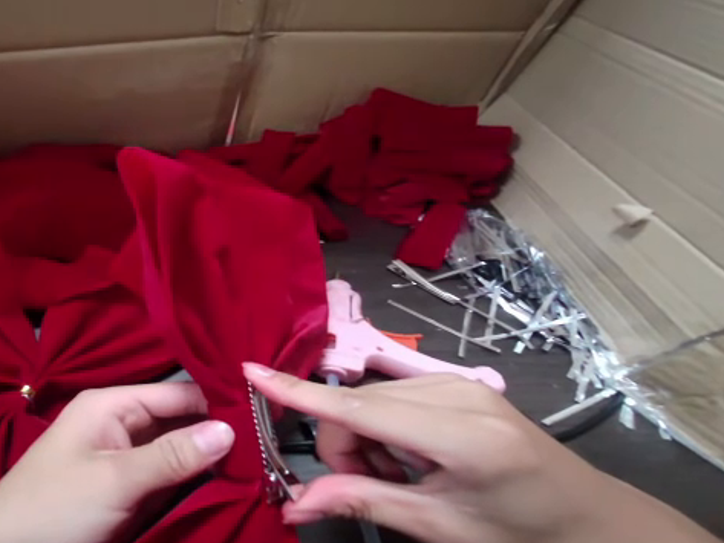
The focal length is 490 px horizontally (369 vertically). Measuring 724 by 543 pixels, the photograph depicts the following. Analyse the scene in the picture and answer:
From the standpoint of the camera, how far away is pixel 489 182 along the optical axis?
0.52 meters

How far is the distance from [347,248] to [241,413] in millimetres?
282

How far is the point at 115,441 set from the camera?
18.5cm

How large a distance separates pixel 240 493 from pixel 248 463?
0.01 m

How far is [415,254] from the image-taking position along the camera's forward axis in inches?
18.53

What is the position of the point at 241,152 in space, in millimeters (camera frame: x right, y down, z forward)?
(-113, -161, 492)

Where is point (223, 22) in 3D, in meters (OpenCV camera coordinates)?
(-0.102, -0.274, 0.382)

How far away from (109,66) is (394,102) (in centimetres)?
27.4

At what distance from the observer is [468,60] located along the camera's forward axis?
53.0 cm

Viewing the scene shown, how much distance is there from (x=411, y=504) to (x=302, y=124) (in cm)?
46.4

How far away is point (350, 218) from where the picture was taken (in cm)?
50.9

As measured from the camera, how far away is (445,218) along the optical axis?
1.675 ft

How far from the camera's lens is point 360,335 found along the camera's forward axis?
0.35 meters

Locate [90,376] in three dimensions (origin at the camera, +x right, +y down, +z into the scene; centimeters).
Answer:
(-14.9, 8.4, 26.0)

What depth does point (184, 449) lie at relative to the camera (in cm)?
19.3

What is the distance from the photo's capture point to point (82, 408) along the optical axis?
0.18 meters
